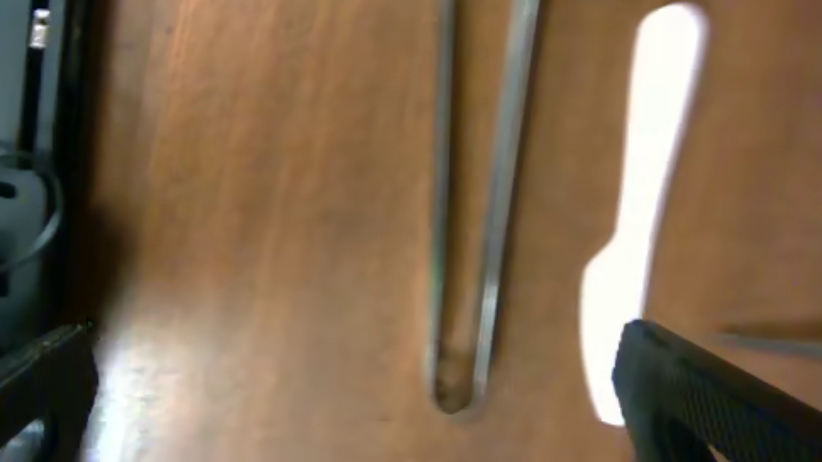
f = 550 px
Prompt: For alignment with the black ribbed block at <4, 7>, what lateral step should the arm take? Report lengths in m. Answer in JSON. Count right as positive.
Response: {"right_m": -0.132}

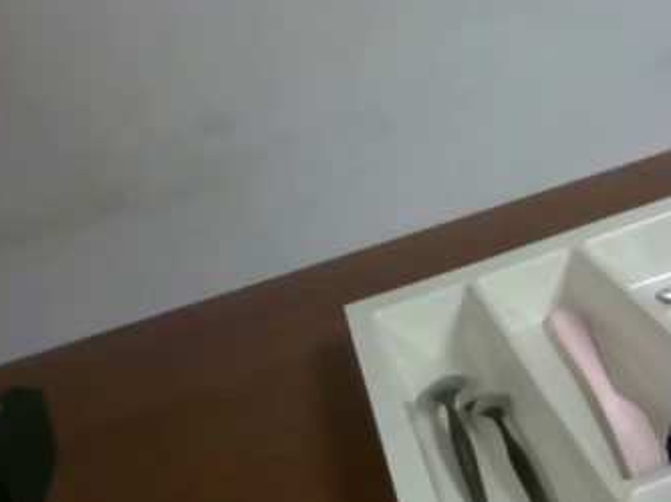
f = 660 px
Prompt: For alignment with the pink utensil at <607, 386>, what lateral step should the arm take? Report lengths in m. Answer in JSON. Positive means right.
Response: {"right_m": 0.148}

